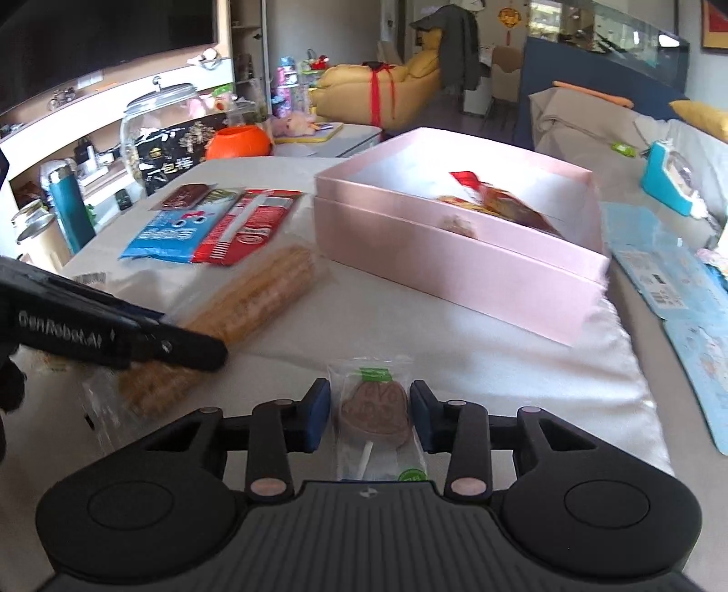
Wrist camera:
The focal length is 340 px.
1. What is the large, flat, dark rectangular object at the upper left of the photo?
A television screen
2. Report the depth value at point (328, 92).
1.523 m.
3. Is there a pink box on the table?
Yes, there is a pink box on the table.
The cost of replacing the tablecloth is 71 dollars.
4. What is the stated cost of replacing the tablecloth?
The stated cost of replacing the tablecloth is 71 dollars.
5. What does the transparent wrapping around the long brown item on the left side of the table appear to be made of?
The wrapping appears to be made of clear plastic.
